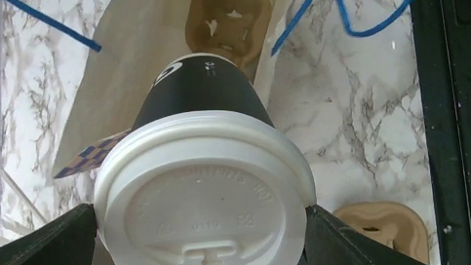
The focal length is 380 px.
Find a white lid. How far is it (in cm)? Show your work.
Pixel: (205, 192)
Opposite edges: (98, 221), (315, 195)
Size in the image = √((315 - 98)² + (221 - 195)²) = 219 px
Real size ≈ 8.1 cm
Distance = focal length · real size / size in the image = 380 · 8.1 / 219 = 14.1 cm
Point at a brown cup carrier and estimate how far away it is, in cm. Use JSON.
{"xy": [386, 221], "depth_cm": 43.4}
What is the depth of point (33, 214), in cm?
67.2
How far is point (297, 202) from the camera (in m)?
0.136
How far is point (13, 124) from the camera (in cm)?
71.0
